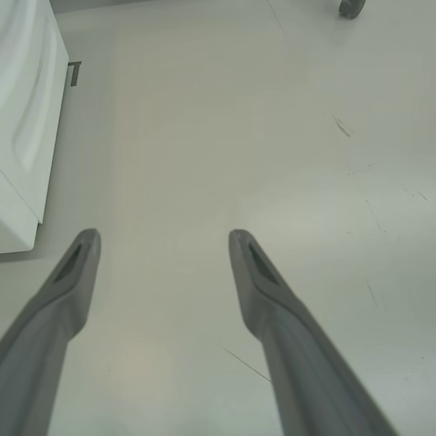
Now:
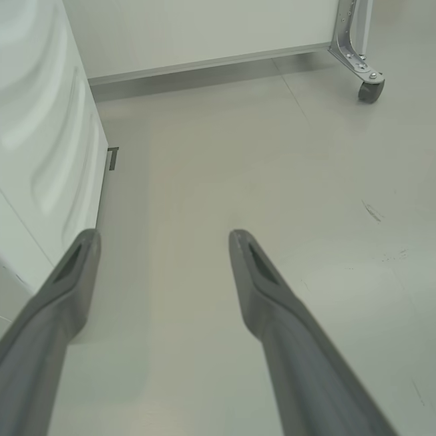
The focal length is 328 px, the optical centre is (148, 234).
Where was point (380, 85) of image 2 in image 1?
out of view
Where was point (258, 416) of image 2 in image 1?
[217, 320]
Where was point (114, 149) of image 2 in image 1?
[76, 64]
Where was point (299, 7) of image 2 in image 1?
out of view
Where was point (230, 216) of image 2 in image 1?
[199, 133]
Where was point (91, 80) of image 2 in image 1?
out of view
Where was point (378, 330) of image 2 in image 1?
[338, 240]
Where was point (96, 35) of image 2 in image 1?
out of view
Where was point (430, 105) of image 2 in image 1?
[412, 22]
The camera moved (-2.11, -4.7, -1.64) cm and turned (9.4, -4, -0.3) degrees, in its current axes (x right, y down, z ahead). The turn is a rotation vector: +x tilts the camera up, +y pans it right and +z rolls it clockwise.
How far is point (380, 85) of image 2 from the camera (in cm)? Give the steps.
Match in image 1: out of view, so can't triangulate
Depth ~ 72.0 cm
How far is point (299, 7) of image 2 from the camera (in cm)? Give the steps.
Match in image 1: out of view, so can't triangulate
Depth ~ 76.5 cm
